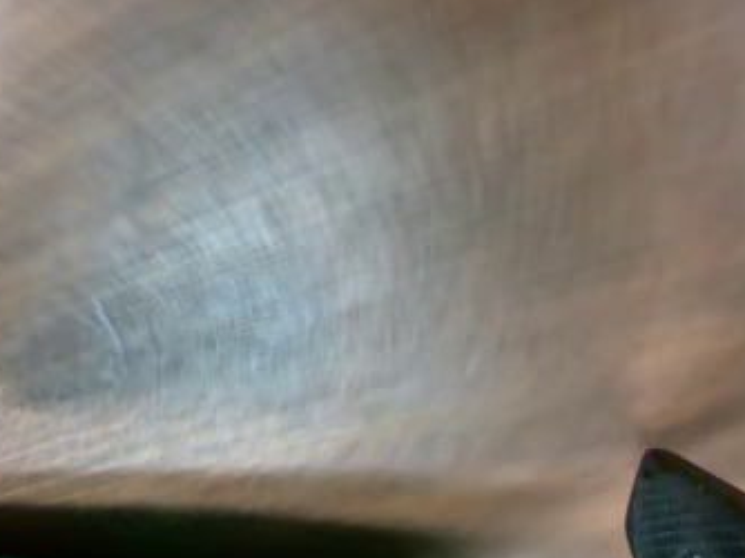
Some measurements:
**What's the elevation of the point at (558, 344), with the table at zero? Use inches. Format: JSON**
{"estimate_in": 0.0}

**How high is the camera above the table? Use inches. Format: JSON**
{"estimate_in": 2.3}

